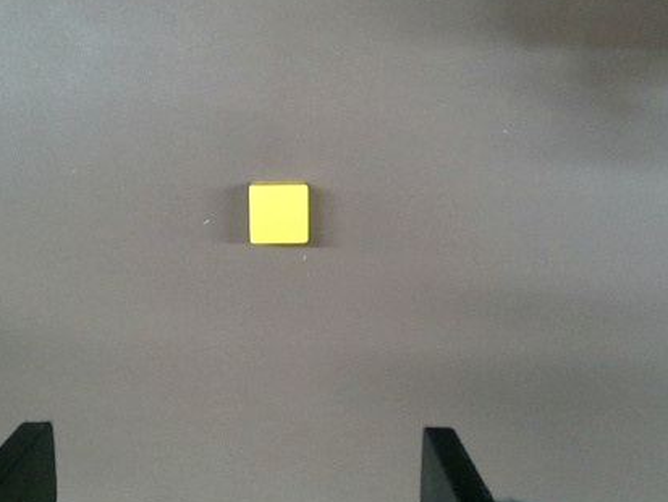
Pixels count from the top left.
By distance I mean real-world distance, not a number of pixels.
the point at (479, 431) → the point at (319, 80) length:
14.5 inches
the point at (253, 177) vs the point at (456, 439) farther:
The point at (253, 177)
direct distance the point at (570, 136)–the point at (456, 439):
19.5 inches
estimated depth of the point at (319, 80):
21.9 inches
measured depth of the point at (397, 290):
23.5 inches
camera range to the point at (479, 431):
24.7 inches
sensor-to-point at (334, 201) distance:
22.8 inches
Distance (the point at (397, 290), the point at (334, 201)):
4.0 inches
